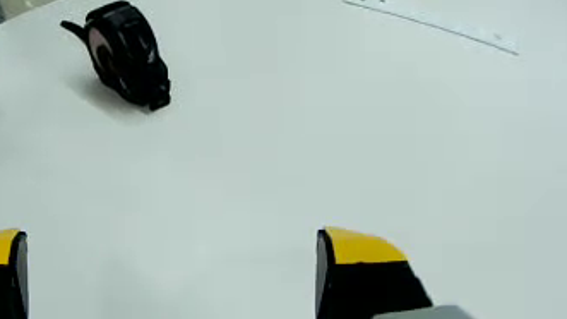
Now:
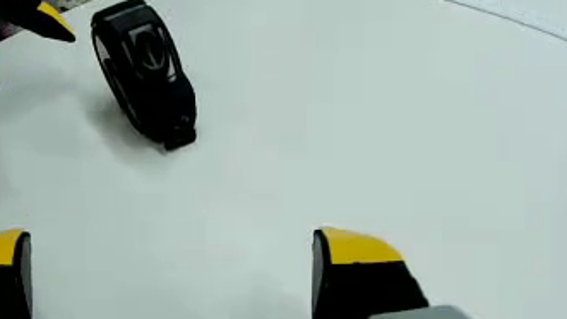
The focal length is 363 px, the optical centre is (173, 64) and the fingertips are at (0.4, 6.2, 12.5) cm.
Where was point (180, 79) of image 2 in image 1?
[156, 61]
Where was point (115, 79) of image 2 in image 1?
[108, 61]
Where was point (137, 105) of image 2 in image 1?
[128, 79]
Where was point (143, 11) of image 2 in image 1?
[130, 10]
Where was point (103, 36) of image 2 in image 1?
[101, 28]
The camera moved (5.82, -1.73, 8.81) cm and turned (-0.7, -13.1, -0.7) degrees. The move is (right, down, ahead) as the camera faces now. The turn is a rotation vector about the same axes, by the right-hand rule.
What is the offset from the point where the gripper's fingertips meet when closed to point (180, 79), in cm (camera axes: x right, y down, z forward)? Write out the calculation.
In image 1: (156, 61)
Lens distortion: small
Without the rotation = (156, 61) rotated by (0.7, 13.1, 0.7) degrees = (240, 57)
Disparity in x = 240 - 180 = 60 px
Pixels from centre = 240 - 173 = 67 px
Depth = (focal length * move right - pixels from centre * move ahead) / disparity = (363 * 5.82 - 67 * 8.81) / 60 = (2112.66 - 590.27) / 60 = 1522.39 / 60 = 25.4 cm
Right of the camera = (x - centre x) * depth / focal length = (180 - 173) * 25.4 / 363 = 0.5 cm
Down from the camera = (y - centre y) * depth / focal length = (79 - 64) * 25.4 / 363 = 1.0 cm
Offset = (right, down, depth) - fingertips = (0.5, 1.0, 25.4) - (0.4, 6.2, 12.5) = (0.1, -5.2, 12.9) cm
Would the fingertips close on that exact spot? no
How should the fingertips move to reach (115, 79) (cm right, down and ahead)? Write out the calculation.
In image 1: (108, 61)
Lens distortion: small
Without the rotation = (108, 61) rotated by (0.7, 13.1, 0.7) degrees = (192, 56)
Disparity in x = 192 - 115 = 77 px
Pixels from centre = 192 - 173 = 19 px
Depth = (focal length * move right - pixels from centre * move ahead) / disparity = (363 * 5.82 - 19 * 8.81) / 77 = (2112.66 - 167.39) / 77 = 1945.27 / 77 = 25.3 cm
Right of the camera = (x - centre x) * depth / focal length = (115 - 173) * 25.3 / 363 = -4.0 cm
Down from the camera = (y - centre y) * depth / focal length = (79 - 64) * 25.3 / 363 = 1.0 cm
Offset = (right, down, depth) - fingertips = (-4.0, 1.0, 25.3) - (0.4, 6.2, 12.5) = (-4.4, -5.2, 12.8) cm
Would the fingertips close on that exact spot? no
